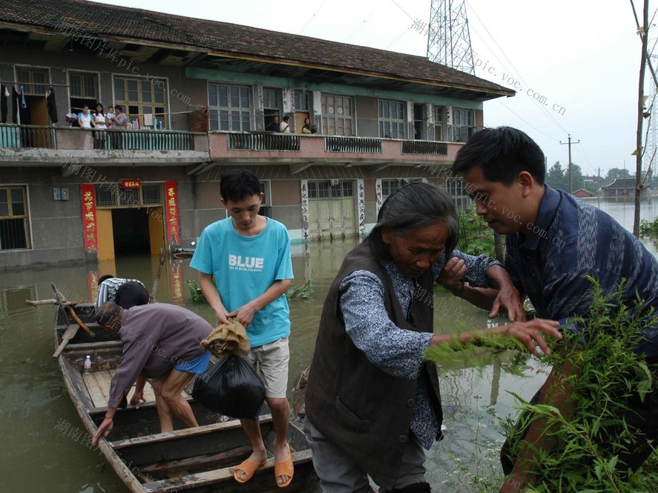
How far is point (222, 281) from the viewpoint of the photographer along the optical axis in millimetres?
3597

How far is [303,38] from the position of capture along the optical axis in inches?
877

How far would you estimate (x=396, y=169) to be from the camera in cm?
2253

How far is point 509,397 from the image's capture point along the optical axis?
5.67m

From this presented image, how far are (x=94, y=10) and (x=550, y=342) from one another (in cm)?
1873

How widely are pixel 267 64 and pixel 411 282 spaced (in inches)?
666

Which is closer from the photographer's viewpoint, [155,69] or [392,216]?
[392,216]

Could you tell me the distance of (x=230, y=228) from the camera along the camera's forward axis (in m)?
3.57

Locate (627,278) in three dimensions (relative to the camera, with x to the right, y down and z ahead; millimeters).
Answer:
(934, 100, 1710)

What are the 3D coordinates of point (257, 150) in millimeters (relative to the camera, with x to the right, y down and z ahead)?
(-2240, -3035, 17096)

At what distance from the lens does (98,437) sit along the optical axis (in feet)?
12.5

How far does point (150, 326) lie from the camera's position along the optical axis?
3.95 m

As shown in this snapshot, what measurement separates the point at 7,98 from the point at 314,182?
10.1m

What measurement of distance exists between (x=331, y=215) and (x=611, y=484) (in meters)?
19.4

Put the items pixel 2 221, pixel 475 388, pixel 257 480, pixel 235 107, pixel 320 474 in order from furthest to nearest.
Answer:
pixel 235 107 > pixel 2 221 > pixel 475 388 > pixel 257 480 > pixel 320 474

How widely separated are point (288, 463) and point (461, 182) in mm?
22601

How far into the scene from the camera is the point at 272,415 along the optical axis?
3.59 meters

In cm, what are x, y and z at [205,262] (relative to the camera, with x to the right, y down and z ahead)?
(-82, 10, 359)

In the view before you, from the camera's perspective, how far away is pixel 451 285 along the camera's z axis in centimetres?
234

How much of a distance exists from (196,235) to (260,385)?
1430 cm

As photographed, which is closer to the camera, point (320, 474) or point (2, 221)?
point (320, 474)

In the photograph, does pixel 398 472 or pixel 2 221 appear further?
pixel 2 221

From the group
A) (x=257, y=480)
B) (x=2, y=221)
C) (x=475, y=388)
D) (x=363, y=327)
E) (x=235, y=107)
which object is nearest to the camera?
(x=363, y=327)
